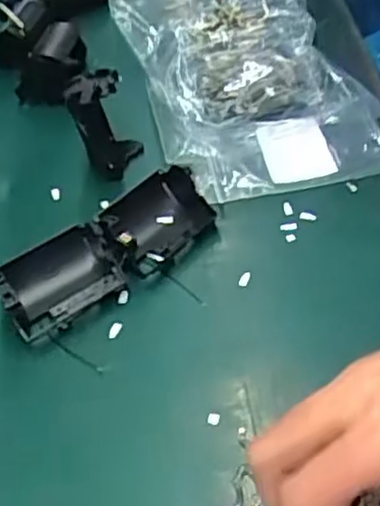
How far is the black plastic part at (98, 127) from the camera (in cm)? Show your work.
Opposite edges: (82, 72), (120, 179)
Physical span ≈ 8.5 cm
Span in pixels = √((120 - 82)² + (179 - 72)²) = 114 px
Focal length ≈ 680 px
Depth = focal length × physical span / span in pixels = 680 × 8.5 / 114 = 50.7 cm
